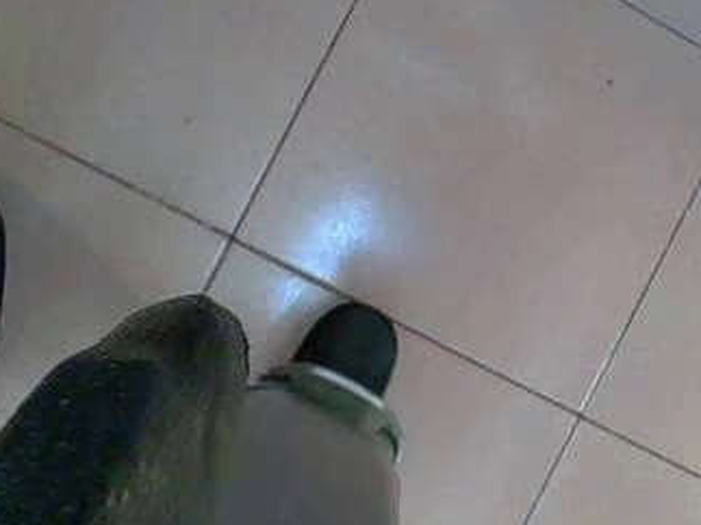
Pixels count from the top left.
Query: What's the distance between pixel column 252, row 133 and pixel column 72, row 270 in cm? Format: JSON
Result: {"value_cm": 16.5}
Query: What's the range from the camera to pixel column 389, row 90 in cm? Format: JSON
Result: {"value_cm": 64.9}
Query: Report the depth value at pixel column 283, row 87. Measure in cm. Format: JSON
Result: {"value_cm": 64.9}
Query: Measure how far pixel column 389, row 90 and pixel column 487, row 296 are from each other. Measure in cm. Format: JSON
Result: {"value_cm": 17.2}
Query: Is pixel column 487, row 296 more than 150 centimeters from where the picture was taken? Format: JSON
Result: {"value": false}
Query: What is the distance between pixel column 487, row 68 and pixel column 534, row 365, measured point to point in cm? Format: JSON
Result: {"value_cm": 23.0}
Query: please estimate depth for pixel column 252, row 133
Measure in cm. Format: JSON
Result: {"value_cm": 64.9}
